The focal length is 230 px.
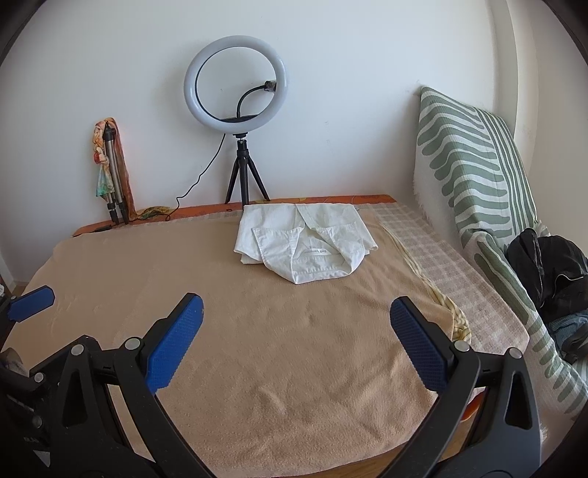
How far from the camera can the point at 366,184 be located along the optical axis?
0.72 m

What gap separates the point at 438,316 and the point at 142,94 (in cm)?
84.5

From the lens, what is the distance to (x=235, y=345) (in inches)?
10.68

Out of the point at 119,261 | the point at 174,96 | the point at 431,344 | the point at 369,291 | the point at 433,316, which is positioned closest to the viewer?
the point at 431,344

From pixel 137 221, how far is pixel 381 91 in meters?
0.85

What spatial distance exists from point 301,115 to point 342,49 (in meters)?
0.24

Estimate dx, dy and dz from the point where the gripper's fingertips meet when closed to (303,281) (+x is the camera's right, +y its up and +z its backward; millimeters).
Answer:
(14, -49, -246)

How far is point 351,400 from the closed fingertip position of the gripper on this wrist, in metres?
0.18

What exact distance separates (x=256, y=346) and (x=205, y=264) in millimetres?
209

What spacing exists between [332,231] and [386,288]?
157mm

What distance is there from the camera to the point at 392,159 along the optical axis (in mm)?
690

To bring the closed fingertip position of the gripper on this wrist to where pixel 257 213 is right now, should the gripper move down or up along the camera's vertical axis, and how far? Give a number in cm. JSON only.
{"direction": "up", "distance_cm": 7.4}

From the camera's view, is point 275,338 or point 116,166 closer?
point 275,338

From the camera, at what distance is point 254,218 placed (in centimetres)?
47.7

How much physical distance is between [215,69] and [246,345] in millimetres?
625

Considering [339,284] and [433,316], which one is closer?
[433,316]

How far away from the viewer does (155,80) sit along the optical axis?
1.418 ft

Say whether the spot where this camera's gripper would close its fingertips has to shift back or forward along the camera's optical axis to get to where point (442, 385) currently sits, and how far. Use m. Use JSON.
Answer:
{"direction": "back", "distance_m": 0.078}

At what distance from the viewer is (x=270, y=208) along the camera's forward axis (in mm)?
518

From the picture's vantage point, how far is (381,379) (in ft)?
0.72

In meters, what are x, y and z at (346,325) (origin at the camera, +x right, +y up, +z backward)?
(0.074, -0.135, -0.297)

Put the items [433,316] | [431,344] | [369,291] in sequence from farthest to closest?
[369,291] → [433,316] → [431,344]

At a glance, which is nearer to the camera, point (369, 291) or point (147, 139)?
point (369, 291)

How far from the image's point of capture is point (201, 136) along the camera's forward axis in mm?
553

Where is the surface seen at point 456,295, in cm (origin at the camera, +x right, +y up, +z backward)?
(30.9, -12.3, -33.8)

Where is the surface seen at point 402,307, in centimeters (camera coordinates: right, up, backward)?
(5.0, -3.6, -9.3)

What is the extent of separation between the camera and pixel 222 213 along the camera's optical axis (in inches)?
23.59
